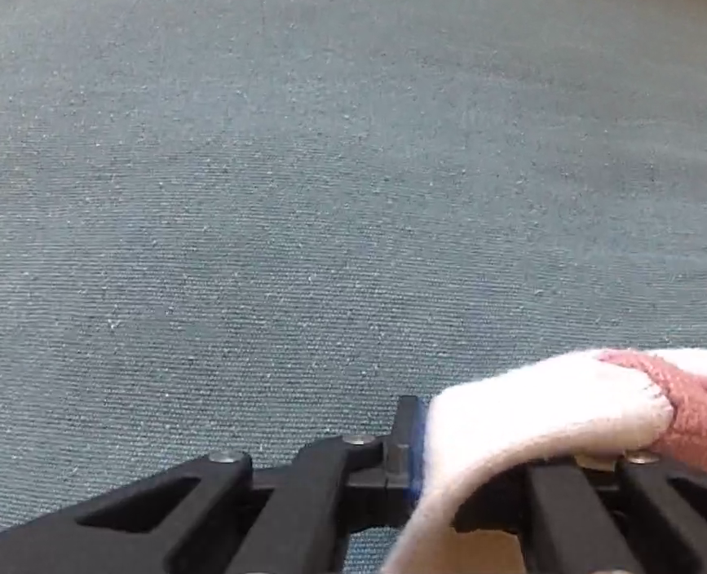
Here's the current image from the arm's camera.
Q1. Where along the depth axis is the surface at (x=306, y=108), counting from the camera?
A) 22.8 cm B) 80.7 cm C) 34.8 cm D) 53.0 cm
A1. A)

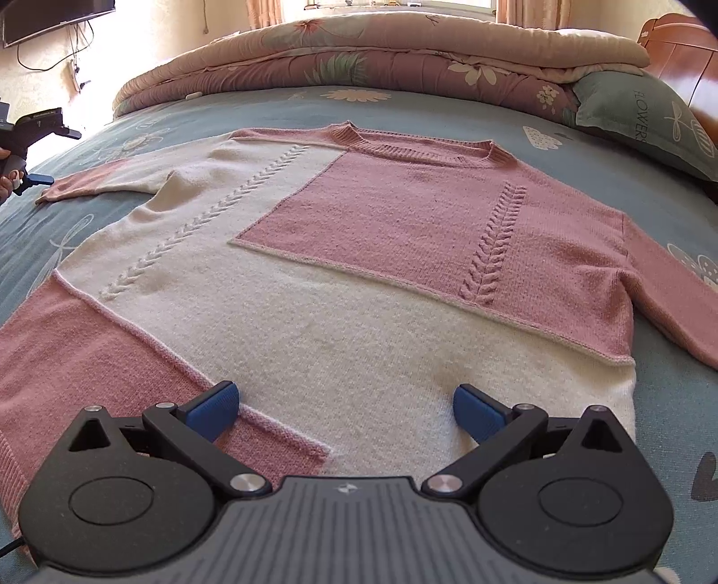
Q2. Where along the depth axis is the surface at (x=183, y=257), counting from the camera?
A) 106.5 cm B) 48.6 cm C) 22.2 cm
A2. C)

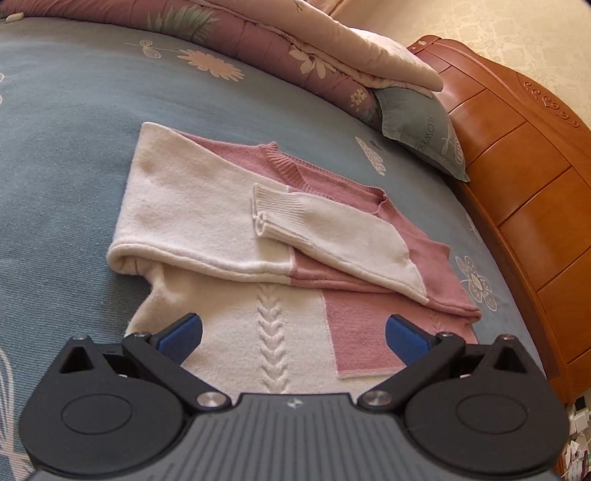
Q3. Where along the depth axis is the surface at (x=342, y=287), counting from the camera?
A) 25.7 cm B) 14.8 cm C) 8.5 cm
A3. A)

